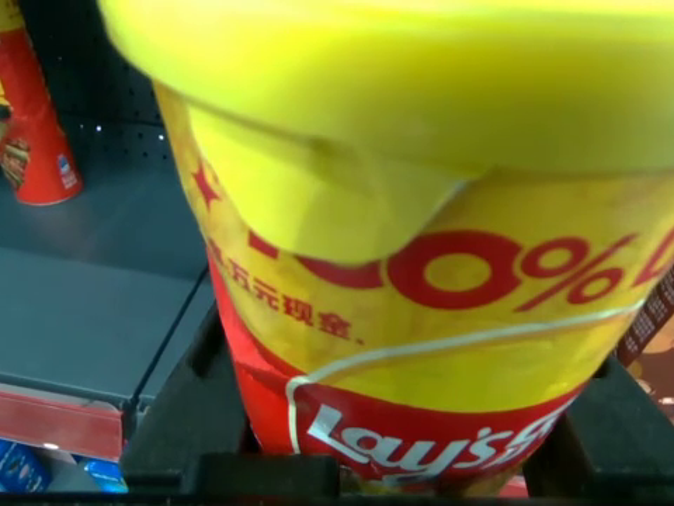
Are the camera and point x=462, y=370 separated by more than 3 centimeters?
yes

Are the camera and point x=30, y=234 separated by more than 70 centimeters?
no

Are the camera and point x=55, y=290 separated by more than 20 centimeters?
yes

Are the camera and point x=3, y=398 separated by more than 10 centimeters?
yes

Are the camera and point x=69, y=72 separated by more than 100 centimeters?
no

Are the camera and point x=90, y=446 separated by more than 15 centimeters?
yes

